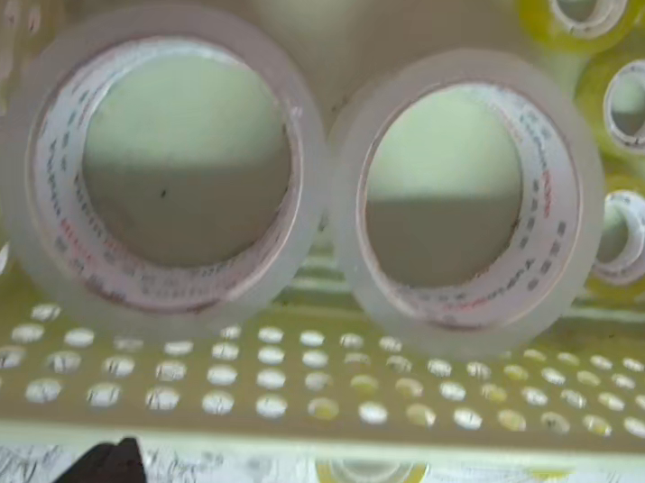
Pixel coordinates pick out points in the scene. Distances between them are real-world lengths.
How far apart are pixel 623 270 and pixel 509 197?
5.5cm

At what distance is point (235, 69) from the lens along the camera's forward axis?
23.0cm

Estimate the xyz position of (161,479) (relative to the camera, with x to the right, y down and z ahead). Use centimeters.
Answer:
(-5.9, 8.3, 26.2)

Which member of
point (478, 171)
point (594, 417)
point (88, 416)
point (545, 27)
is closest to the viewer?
point (88, 416)

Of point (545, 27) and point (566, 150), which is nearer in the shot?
point (566, 150)

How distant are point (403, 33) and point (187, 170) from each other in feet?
0.318

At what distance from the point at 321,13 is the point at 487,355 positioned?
133 mm

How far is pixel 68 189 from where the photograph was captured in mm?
218

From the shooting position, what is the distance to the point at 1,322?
21.1 centimetres

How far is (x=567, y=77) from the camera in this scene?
0.784 ft

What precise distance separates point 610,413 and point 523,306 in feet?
0.139

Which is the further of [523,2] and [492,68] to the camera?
[523,2]

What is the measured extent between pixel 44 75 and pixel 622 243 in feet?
0.736

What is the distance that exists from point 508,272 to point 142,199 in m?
0.141

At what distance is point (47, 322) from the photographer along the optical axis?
216mm

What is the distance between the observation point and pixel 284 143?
0.237m

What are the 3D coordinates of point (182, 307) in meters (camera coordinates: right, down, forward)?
(-0.042, 0.018, 0.204)

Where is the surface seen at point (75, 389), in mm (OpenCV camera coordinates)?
(-66, 36, 185)

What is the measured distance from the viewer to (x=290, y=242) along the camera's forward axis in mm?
199

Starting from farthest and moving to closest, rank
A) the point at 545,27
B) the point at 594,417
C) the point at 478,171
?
1. the point at 478,171
2. the point at 545,27
3. the point at 594,417

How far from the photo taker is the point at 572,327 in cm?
25.8

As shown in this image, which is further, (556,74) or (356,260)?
(556,74)

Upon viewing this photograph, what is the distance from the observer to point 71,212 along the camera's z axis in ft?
0.714
